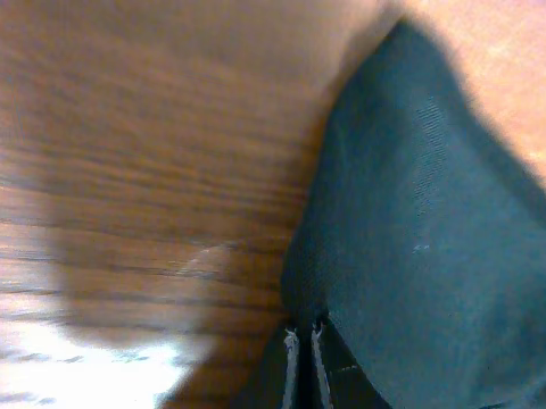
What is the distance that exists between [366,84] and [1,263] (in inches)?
4.66

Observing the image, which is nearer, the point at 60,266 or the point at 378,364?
the point at 60,266

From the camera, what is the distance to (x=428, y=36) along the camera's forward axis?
0.417 feet

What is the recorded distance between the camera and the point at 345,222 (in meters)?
0.124

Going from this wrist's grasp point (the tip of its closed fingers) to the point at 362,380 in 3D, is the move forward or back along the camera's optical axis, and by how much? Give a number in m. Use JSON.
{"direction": "back", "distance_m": 0.035}

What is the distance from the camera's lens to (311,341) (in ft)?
0.283

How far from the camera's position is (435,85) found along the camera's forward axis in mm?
127

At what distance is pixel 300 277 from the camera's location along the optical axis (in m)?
0.123

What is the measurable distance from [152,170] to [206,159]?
0.016 m

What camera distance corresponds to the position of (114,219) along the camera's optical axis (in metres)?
0.110

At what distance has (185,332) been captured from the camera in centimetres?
11.9

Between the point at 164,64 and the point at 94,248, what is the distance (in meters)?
0.056

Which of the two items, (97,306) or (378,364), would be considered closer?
(97,306)

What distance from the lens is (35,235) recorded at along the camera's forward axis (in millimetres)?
105

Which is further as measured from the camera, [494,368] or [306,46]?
[494,368]

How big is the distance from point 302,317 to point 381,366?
0.040 m

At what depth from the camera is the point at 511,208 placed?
0.473 feet

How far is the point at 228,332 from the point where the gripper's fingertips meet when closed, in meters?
0.036

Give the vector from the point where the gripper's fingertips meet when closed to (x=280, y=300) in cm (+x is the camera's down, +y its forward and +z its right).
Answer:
(-0.1, 3.0, -0.5)

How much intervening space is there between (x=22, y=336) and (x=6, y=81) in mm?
68

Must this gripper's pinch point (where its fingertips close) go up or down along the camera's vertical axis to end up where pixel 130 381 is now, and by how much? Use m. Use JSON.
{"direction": "down", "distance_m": 0.020}

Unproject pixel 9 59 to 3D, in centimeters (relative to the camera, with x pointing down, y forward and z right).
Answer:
(-3.7, 9.9, -6.6)

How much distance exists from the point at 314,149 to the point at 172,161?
45 millimetres

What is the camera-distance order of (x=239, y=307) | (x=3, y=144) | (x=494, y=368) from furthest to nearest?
1. (x=494, y=368)
2. (x=239, y=307)
3. (x=3, y=144)

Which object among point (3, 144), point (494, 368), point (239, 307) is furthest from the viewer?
point (494, 368)

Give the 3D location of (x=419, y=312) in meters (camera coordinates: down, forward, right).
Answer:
(0.042, 0.138, 0.056)

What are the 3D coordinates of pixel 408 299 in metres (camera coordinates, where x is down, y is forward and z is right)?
(0.036, 0.136, 0.052)
